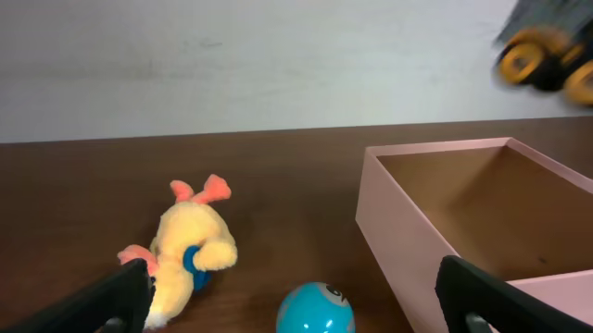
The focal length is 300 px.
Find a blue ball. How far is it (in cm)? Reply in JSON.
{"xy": [316, 310], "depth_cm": 20.7}
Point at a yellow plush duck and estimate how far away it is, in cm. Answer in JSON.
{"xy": [192, 246], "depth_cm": 26.7}
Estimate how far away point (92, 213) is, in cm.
38.7
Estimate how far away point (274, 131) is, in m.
0.627
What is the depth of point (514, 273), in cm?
30.6
